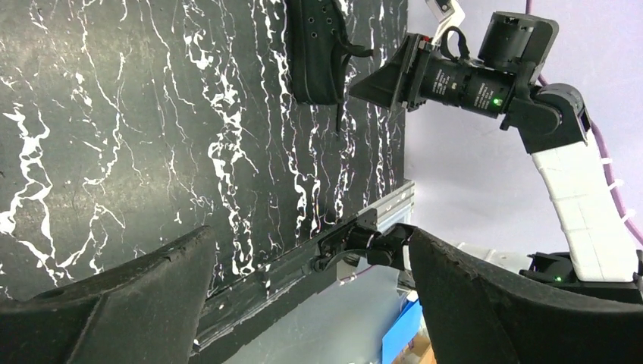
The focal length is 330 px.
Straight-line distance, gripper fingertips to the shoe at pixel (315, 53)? 39.5 centimetres
